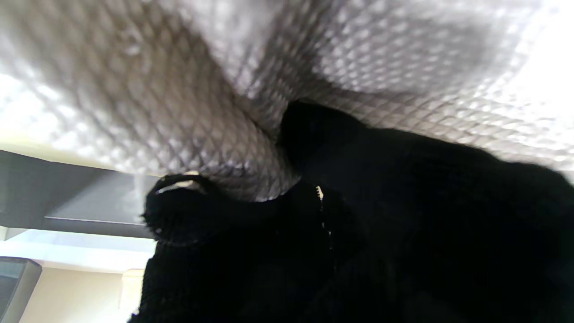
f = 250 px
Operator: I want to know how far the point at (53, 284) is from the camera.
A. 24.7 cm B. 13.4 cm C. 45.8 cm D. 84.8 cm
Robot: C. 45.8 cm
